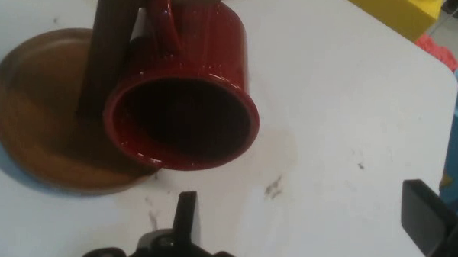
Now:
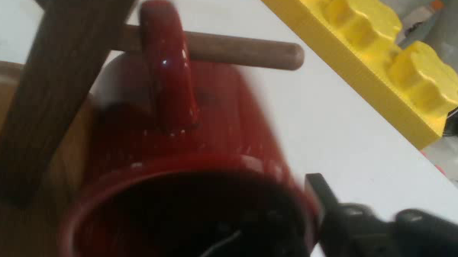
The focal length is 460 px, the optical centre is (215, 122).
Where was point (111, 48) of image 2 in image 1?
[138, 6]
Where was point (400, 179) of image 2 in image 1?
[383, 61]
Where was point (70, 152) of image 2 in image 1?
hidden
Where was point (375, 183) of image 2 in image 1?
[361, 67]
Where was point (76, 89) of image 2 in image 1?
[123, 35]
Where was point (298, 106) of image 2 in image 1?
[289, 18]
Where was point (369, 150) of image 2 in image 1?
[355, 42]
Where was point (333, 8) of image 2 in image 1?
out of view
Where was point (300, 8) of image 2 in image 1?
out of view
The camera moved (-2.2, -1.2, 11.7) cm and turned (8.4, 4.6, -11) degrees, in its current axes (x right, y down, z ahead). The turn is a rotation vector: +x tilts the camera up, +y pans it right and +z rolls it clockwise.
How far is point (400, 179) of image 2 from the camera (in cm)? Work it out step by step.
In image 1: (383, 61)
Lens distortion: small
With the camera's turn undone = (383, 61) rotated by (-8.4, -4.6, 11) degrees = (344, 158)
Parallax in x = 344 - 400 = -56 px
Pixels from centre = 344 - 215 = 129 px
Depth = (focal length * move right - pixels from centre * move ahead) / parallax = (460 * (-2.2) - 129 * 11.7) / (-56) = (-1012 - 1509.3) / (-56) = -2521.3 / (-56) = 45.0 cm
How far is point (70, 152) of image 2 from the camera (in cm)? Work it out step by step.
In image 1: hidden, so can't triangulate
Estimated depth ~ 26.3 cm
